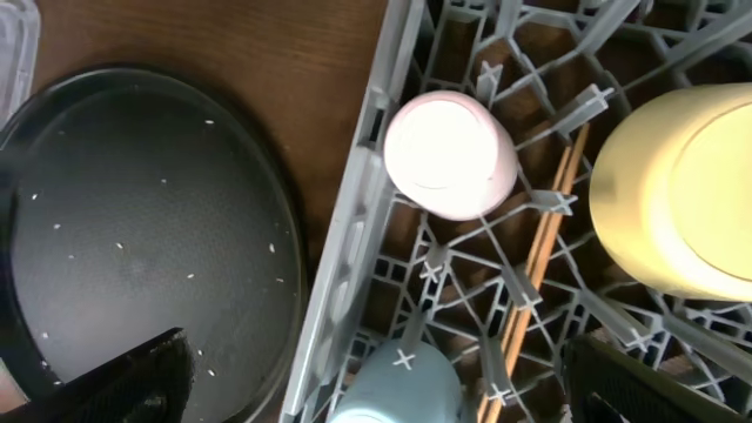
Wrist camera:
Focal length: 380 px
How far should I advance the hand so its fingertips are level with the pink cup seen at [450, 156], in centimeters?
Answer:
10.9 cm
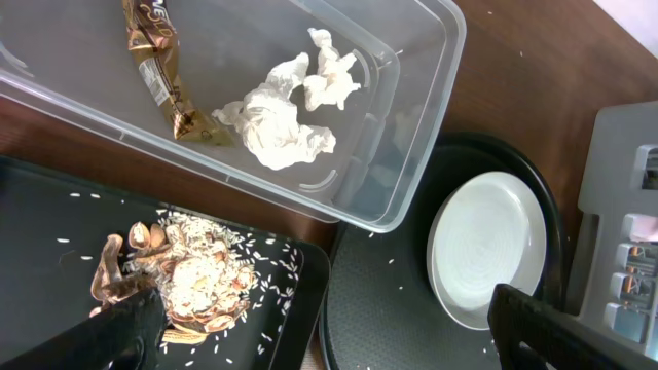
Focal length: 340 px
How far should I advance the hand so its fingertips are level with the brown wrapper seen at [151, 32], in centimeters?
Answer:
18.6 cm
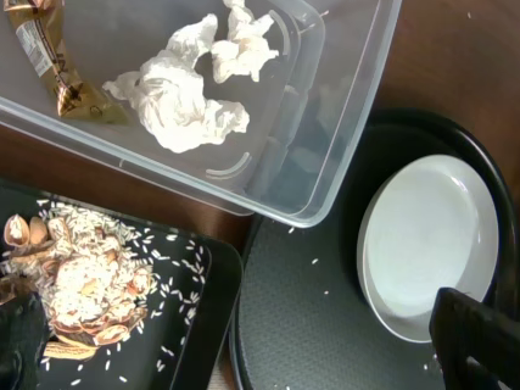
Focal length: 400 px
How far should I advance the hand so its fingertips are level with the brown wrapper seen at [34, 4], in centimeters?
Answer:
18.2 cm
